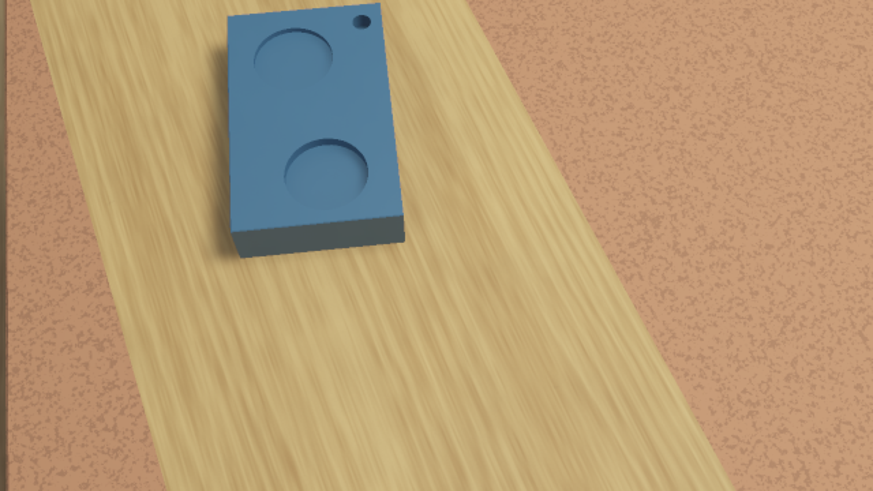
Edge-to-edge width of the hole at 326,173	4.4cm
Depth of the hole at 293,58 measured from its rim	0.4cm
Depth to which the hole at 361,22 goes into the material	1.0cm
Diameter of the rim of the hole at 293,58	4.4cm
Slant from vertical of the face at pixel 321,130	90°
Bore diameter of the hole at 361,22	1.1cm
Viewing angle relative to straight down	28°
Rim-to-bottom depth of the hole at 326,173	0.6cm
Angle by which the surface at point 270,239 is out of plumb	0°
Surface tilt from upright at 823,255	90°
